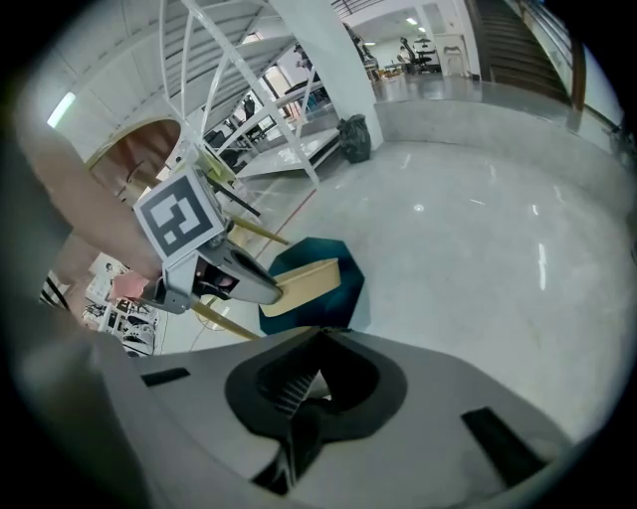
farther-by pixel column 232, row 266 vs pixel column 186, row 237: 55 mm.
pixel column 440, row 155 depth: 684 mm.
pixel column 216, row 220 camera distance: 106 mm.
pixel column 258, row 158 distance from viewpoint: 2108 mm.
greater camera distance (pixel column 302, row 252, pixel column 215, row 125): Pixel column 215, row 125.
